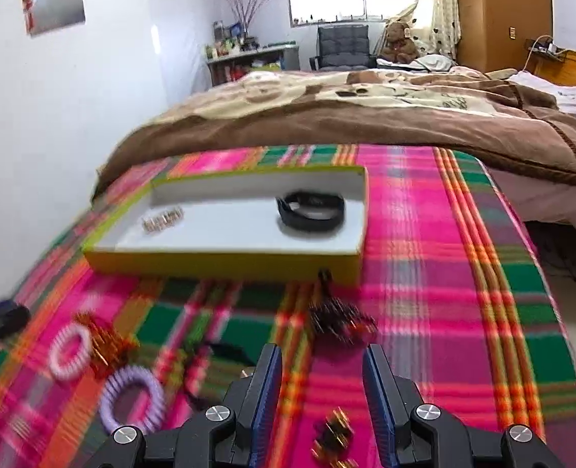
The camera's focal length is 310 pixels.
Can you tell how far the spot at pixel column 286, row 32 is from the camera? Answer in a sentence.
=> Its depth is about 100.1 inches.
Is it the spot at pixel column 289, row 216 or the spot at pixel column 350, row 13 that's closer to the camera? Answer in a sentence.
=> The spot at pixel column 289, row 216 is the nearer one.
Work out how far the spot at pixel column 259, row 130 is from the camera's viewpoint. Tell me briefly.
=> Approximately 32.0 inches.
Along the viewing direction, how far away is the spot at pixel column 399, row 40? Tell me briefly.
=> Roughly 86.5 inches.
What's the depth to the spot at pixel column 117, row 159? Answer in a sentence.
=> It's 34.8 inches away.
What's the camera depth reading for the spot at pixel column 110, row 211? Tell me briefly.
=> 16.2 inches.
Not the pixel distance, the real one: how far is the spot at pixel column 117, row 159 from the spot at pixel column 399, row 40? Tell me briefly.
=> Close to 95.5 inches.
